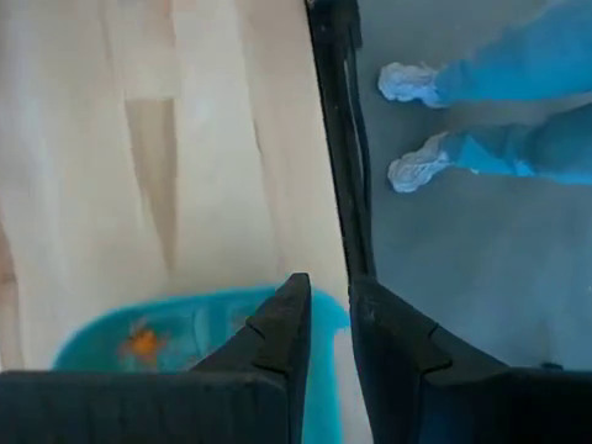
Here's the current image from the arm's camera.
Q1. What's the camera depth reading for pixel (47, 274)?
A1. About 246 millimeters

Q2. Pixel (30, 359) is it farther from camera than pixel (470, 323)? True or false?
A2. False

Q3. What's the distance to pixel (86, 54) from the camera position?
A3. About 254 millimeters

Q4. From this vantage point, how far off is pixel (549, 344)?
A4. About 1327 millimeters

